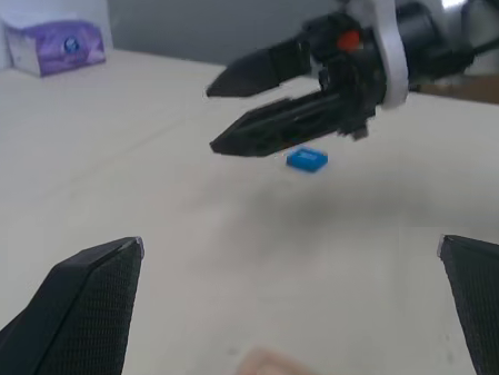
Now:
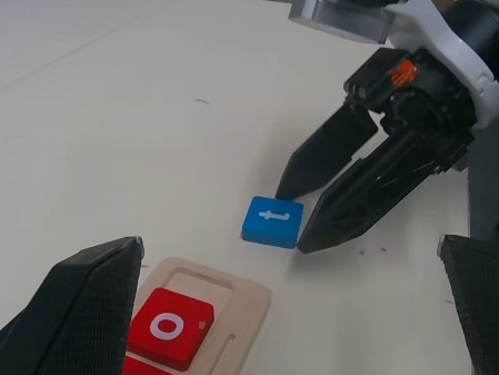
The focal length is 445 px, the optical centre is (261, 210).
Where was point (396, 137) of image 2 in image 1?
moved
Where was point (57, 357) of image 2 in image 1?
on the gripper
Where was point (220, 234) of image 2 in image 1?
[304, 324]
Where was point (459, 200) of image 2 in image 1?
out of view
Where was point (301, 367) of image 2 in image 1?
out of view
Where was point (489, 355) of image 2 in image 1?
on the gripper
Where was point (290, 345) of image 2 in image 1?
out of view
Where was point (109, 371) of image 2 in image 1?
on the gripper
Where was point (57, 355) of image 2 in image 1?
on the gripper
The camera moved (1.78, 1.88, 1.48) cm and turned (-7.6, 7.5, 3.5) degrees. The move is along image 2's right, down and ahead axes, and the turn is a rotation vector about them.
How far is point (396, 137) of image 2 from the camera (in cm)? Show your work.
In image 1: it moved, so can't triangulate
Depth by eye ≈ 20.2 cm
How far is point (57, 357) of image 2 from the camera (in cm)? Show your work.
In image 1: it moves with the camera, so can't triangulate
Depth by eye ≈ 6.2 cm
